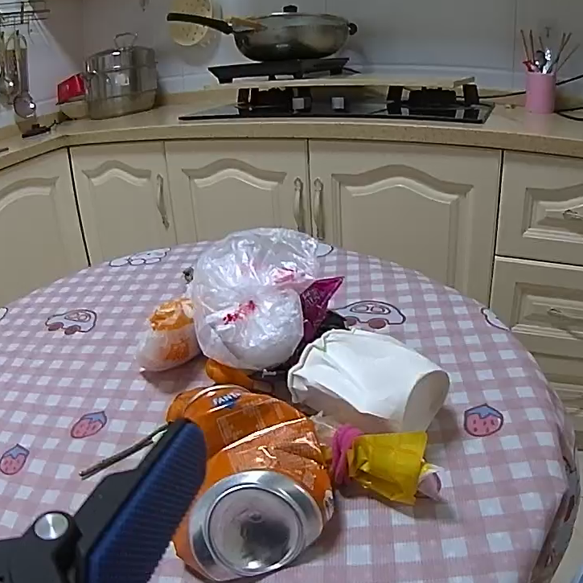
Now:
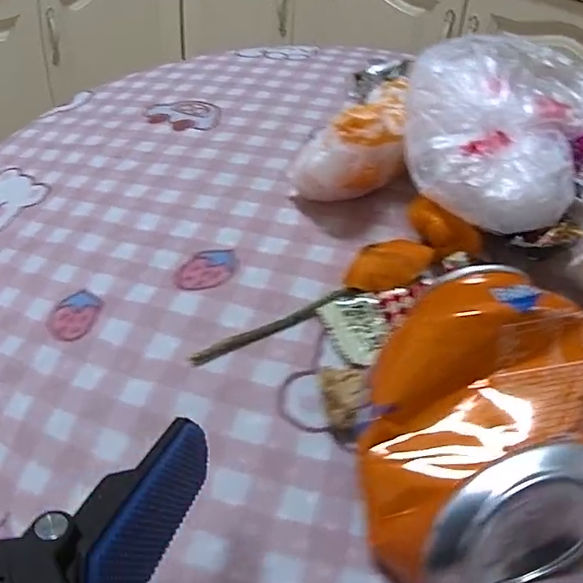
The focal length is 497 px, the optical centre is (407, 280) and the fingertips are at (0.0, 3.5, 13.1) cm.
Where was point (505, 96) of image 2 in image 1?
[252, 275]
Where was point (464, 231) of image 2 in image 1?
[235, 374]
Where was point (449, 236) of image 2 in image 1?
[227, 379]
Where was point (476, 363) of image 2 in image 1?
[214, 442]
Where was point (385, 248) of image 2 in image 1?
[186, 394]
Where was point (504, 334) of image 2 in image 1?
[222, 422]
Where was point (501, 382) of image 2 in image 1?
[229, 450]
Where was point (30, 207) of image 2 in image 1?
out of view
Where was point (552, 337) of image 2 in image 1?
[256, 418]
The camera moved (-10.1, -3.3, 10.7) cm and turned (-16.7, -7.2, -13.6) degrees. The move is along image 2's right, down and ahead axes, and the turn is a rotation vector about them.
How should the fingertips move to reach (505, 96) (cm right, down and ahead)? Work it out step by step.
Same point in image 1: (252, 275)
Lens distortion: too large to triangulate
Depth ≈ 23.1 cm
Right of the camera ≈ 4.9 cm
Down from the camera ≈ -9.1 cm
Offset = (right, down, depth) − fingertips = (4.9, -9.1, 23.1) − (0.0, 3.5, 13.1) = (4.9, -12.6, 10.0) cm
Between the fingers? no
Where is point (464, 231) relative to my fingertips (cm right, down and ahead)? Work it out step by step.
Same point in image 1: (235, 374)
Lens distortion: too large to triangulate
Depth ≈ 22.0 cm
Right of the camera = (x − centre x) × depth ÷ focal length = (464 − 407) × 22.0 ÷ 497 = 2.5 cm
Down from the camera = (y − centre y) × depth ÷ focal length = (231 − 280) × 22.0 ÷ 497 = -2.2 cm
Offset = (right, down, depth) − fingertips = (2.5, -2.2, 22.0) − (0.0, 3.5, 13.1) = (2.5, -5.7, 8.9) cm
Between the fingers? no
